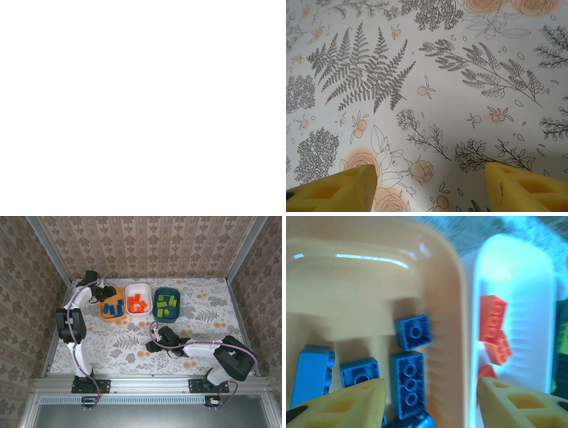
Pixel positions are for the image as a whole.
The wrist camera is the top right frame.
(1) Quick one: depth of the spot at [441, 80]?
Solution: Depth: 14.6 centimeters.
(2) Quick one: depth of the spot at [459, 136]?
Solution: Depth: 12.9 centimeters.
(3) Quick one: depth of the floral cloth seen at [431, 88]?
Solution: Depth: 14.7 centimeters.
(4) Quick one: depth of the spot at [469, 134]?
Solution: Depth: 12.7 centimeters.
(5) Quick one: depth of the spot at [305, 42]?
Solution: Depth: 23.2 centimeters.
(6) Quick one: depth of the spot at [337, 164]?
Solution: Depth: 16.1 centimeters.
